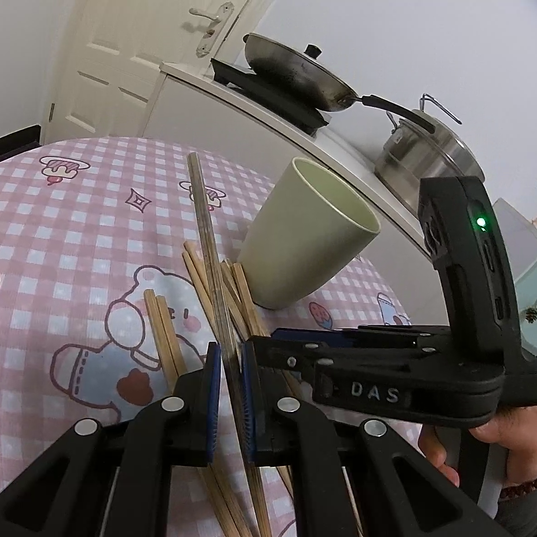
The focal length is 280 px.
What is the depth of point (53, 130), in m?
1.172
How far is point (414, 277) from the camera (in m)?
0.510
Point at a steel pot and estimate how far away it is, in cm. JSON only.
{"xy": [429, 150], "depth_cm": 47.8}
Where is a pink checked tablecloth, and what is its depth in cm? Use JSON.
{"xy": [1, 254], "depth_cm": 13.9}
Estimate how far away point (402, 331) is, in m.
0.154
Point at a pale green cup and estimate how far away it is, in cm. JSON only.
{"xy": [302, 241], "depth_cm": 16.9}
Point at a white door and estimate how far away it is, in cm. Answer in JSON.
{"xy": [147, 63], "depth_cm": 84.4}
